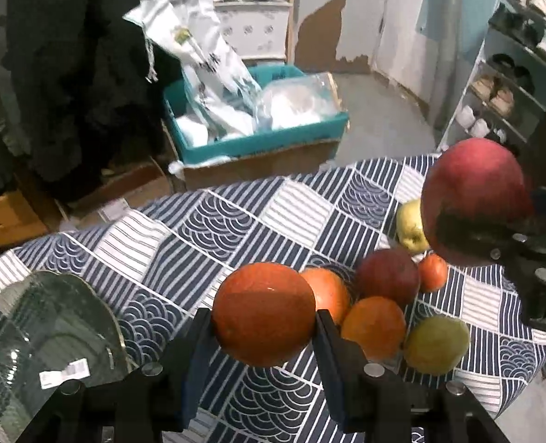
- From this vantage point, how far off is point (215, 392)? Roughly is fine.
- The camera is 21cm from point (215, 392).
- From this vantage point, how far off is point (381, 115)? Roughly is fine.
- The camera is 135cm from point (381, 115).
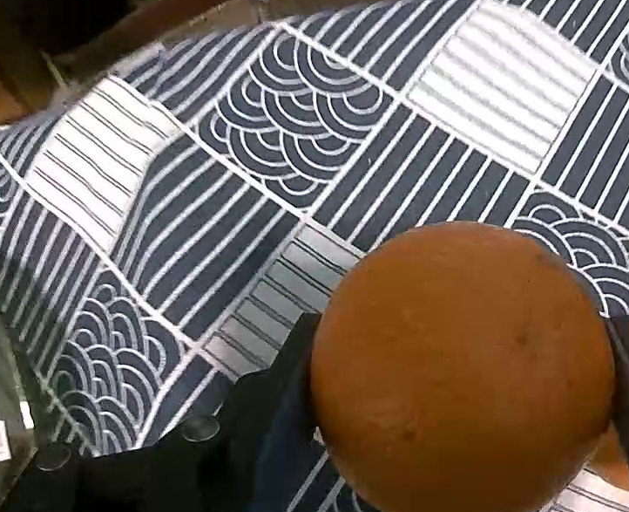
- From this vantage point, how far off is point (443, 85)? Roughly is fine.
- The camera is 24cm from point (443, 85).
- From this vantage point, how far off is point (106, 215)? Roughly is fine.
- The camera is 25cm from point (106, 215).
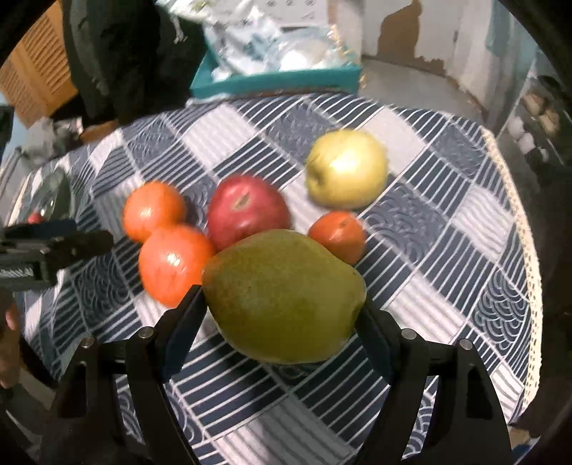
- From this vantage point, how far off is point (375, 255)? Roughly is fine.
- The camera is 18cm from point (375, 255).
- From this vantage point, how far off is point (256, 293)? Roughly is fine.
- The camera is 9cm from point (256, 293).
